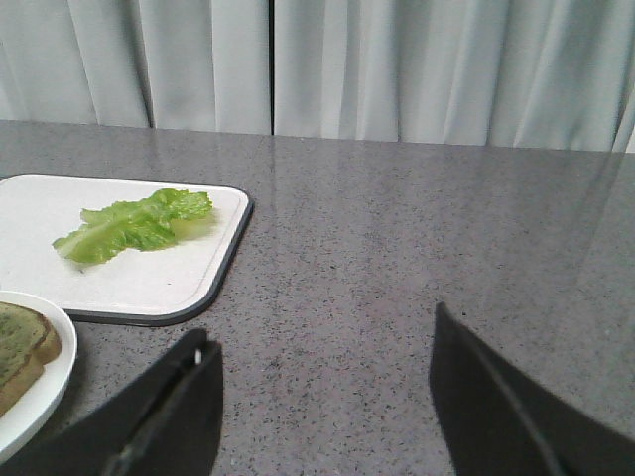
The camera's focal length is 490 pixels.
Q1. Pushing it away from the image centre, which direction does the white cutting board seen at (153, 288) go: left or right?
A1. left

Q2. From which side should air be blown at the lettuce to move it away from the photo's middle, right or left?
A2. right

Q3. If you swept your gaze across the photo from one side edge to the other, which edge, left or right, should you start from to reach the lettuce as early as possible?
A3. left

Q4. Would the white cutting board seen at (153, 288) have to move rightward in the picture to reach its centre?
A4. yes

